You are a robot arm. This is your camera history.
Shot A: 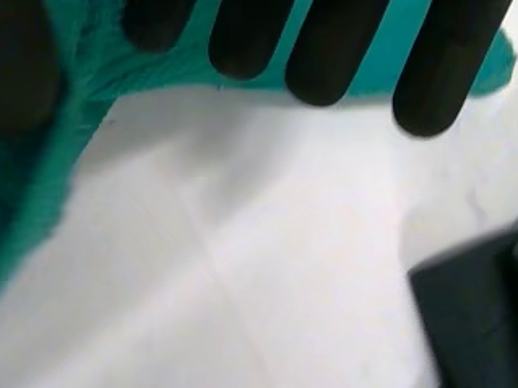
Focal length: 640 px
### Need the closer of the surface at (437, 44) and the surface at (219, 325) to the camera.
the surface at (437, 44)

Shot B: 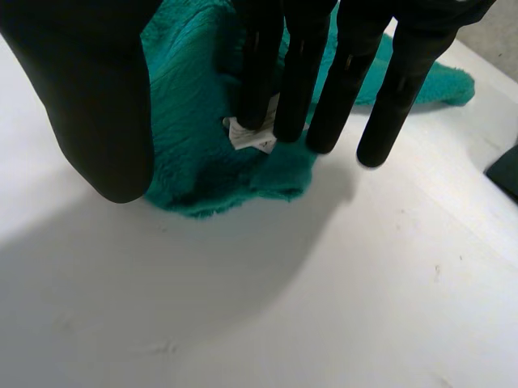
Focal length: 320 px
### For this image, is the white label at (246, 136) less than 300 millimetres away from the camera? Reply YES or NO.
YES

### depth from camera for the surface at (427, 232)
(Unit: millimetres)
roughly 174 millimetres

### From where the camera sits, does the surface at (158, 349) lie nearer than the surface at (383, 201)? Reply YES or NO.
YES

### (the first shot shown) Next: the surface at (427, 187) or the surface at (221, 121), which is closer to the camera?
the surface at (221, 121)

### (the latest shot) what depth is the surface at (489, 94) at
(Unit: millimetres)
roughly 407 millimetres

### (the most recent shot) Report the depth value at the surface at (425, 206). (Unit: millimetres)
roughly 189 millimetres

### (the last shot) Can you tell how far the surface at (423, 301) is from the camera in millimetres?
roughly 145 millimetres

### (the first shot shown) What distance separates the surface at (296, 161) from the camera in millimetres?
roughly 233 millimetres

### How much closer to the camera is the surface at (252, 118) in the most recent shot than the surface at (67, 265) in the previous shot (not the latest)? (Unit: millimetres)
34 millimetres

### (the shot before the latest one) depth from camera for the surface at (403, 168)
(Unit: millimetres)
roughly 279 millimetres

